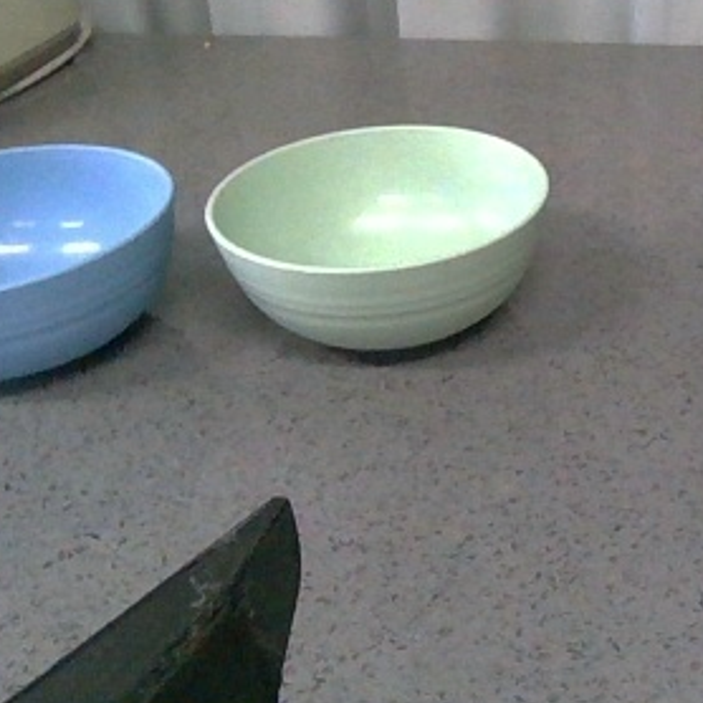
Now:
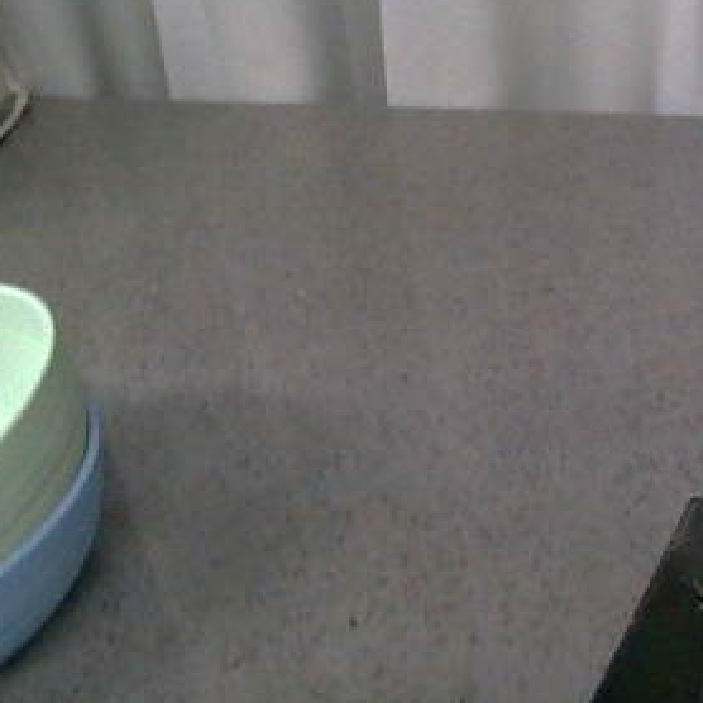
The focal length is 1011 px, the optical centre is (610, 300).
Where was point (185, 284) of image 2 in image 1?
[228, 152]
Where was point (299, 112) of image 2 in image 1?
[323, 42]
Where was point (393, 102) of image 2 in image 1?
[403, 35]
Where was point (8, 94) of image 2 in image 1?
[76, 24]
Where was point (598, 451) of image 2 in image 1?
[560, 247]
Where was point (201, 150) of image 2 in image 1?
[239, 69]
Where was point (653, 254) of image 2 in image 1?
[618, 132]
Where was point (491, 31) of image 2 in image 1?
out of view
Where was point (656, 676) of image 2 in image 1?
on the gripper
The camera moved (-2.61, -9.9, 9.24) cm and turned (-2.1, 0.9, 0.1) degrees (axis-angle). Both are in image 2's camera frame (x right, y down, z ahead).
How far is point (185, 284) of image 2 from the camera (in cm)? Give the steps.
Match in image 1: (228, 152)
Lens distortion: small
Without the rotation = (228, 152) rotated by (2.1, -0.9, -0.1) degrees = (207, 114)
Parallax in y = 114 - 284 = -170 px
Pixels from centre = 114 - 300 = -186 px
Depth = (focal length · move down - pixels from centre · move ahead) / parallax = (1011 · (-9.9) - (-186) · 9.24) / (-170) = (-10008.9 - (-1718.64)) / (-170) = -8290.26 / (-170) = 48.8 cm
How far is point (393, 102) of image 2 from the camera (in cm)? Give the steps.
Match in image 1: (403, 35)
Lens distortion: small
Without the rotation = (403, 35) rotated by (2.1, -0.9, -0.1) degrees = (384, -6)
Parallax in y = -6 - 102 = -108 px
Pixels from centre = -6 - 300 = -306 px
Depth = (focal length · move down - pixels from centre · move ahead) / parallax = (1011 · (-9.9) - (-306) · 9.24) / (-108) = (-10008.9 - (-2827.44)) / (-108) = -7181.46 / (-108) = 66.5 cm
